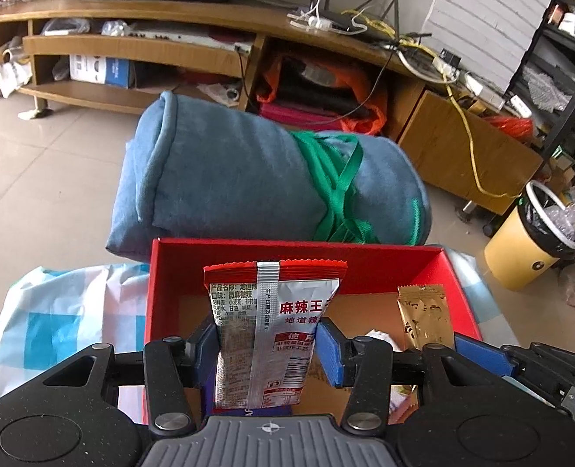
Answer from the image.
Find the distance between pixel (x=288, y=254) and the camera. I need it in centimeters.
28 centimeters.

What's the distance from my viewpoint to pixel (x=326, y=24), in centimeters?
69 centimeters.

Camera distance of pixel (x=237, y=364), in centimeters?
14 centimeters.

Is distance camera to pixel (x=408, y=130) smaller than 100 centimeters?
Yes.

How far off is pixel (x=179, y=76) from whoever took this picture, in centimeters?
87 centimeters.

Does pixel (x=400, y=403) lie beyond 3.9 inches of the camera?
Yes.

